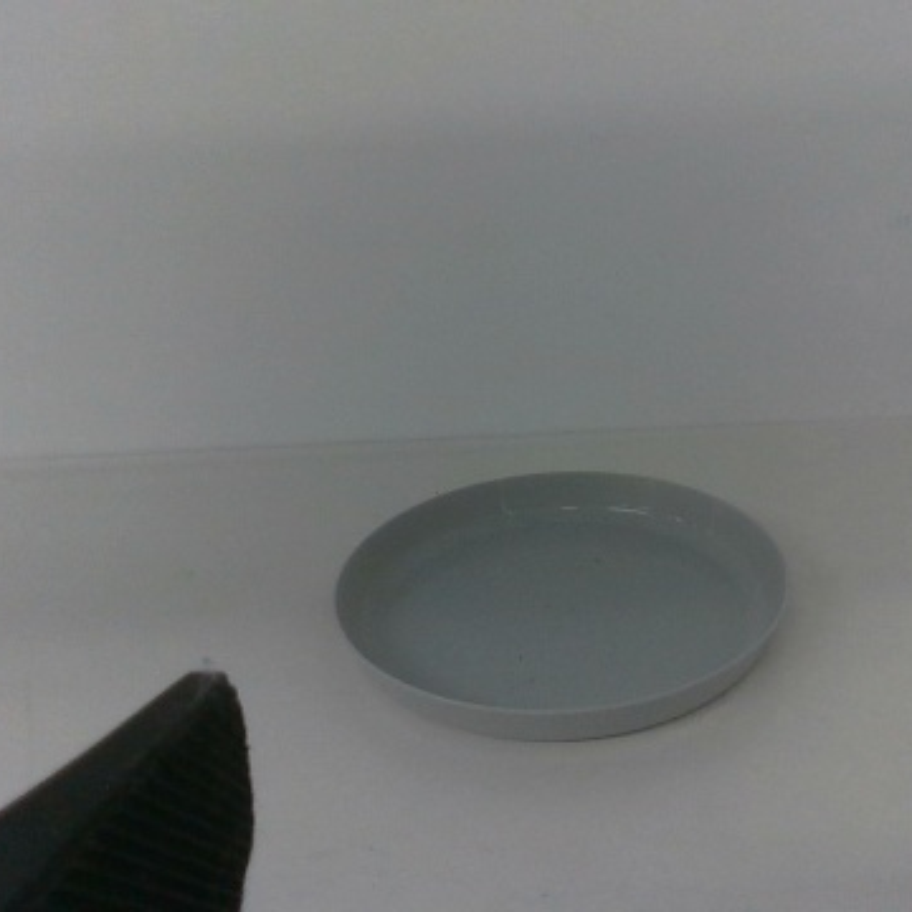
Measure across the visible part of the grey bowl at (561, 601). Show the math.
Physical size ≈ 18.3 cm
Edges: (335, 606), (784, 606)
Size in the image = 784 - 335 = 449 px
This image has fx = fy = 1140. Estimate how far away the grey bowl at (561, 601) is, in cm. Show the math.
Depth = focal length × physical size / size in the image = 1140 × 18.3 / 449 = 46.5 cm
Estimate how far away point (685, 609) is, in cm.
48.1
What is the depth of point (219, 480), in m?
0.623
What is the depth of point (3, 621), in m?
0.503
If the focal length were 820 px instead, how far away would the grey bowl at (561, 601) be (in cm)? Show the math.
Depth = focal length × physical size / size in the image = 820 × 18.3 / 449 = 33.4 cm
